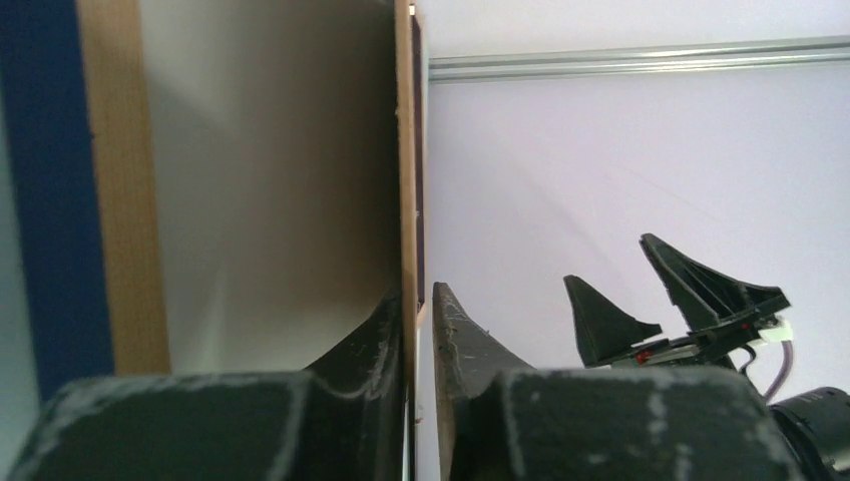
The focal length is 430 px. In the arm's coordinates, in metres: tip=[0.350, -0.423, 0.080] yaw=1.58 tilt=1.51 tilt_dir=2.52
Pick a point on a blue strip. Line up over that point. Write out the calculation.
Blue strip: pixel (48, 137)
Where the gripper would land: (245, 293)
Error right in the picture ≈ -0.072 m
Error up in the picture ≈ 0.037 m
Picture right, in the arm's axes = (cos(yaw), sin(yaw)) = (cos(1.58), sin(1.58)) = (-0.009, 1.000)
Picture up, in the arm's axes = (-sin(yaw), cos(yaw)) = (-1.000, -0.009)
Move = error right × picture right + error up × picture up = -0.072 × (-0.009, 1.000) + 0.037 × (-1.000, -0.009) = (-0.036, -0.072) m
Goal = tip + move = (0.350, -0.423) + (-0.036, -0.072) = (0.314, -0.495) m
Length of the move = √((-0.036)² + (-0.072)²) = 0.080 m
Lined up before moving (within 0.02 m)? 0.080 ≥ 0.02, so no
